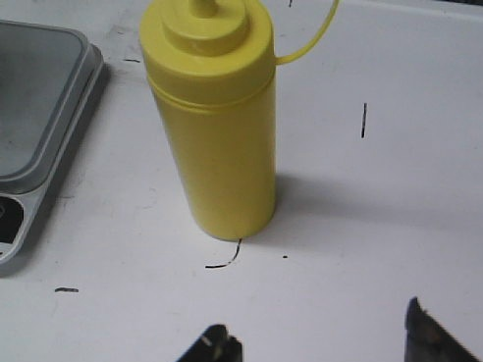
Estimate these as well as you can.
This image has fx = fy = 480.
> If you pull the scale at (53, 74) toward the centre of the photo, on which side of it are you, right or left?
Right.
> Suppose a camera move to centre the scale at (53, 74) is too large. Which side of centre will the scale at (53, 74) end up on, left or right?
Right.
